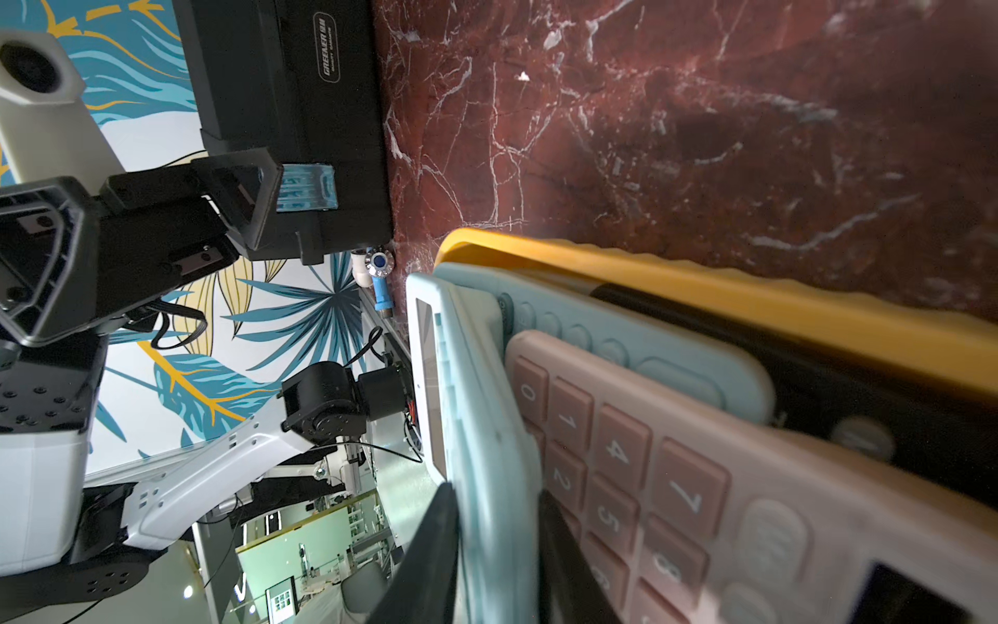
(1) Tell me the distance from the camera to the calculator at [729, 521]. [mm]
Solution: About 73 millimeters
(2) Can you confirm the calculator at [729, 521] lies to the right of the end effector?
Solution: Yep
